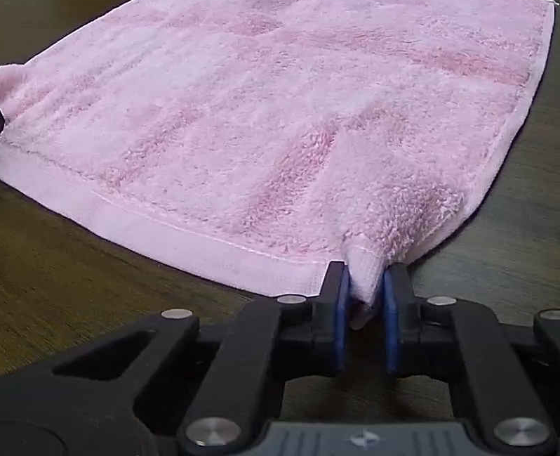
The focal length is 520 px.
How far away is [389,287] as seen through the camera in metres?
0.121

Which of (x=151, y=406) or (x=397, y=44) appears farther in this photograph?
(x=397, y=44)

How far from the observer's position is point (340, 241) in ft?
0.586

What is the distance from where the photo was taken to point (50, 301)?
0.181 metres

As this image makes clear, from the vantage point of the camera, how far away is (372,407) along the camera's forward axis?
141 millimetres

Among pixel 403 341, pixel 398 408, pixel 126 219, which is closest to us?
pixel 403 341

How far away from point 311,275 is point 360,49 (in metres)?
0.173

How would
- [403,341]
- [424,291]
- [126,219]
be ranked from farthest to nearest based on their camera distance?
[126,219], [424,291], [403,341]

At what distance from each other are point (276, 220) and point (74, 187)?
98mm

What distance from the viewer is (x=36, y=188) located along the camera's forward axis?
23.0cm

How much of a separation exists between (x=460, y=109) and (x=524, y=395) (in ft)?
0.649

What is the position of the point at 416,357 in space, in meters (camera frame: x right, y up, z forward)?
(0.025, -0.025, 0.096)

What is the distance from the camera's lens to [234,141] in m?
0.235

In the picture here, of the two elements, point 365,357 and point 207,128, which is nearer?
point 365,357

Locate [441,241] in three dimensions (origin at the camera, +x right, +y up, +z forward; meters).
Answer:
(0.057, -0.005, 0.181)

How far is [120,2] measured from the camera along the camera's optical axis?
0.420m

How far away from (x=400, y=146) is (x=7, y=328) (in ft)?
0.576

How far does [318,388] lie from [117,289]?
8.1 centimetres

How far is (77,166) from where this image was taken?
23.7 centimetres

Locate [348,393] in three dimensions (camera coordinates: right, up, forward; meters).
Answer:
(0.018, -0.048, 0.145)

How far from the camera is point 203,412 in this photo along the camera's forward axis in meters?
0.067

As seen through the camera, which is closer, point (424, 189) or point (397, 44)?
point (424, 189)

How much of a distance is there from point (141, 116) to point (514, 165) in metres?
0.183
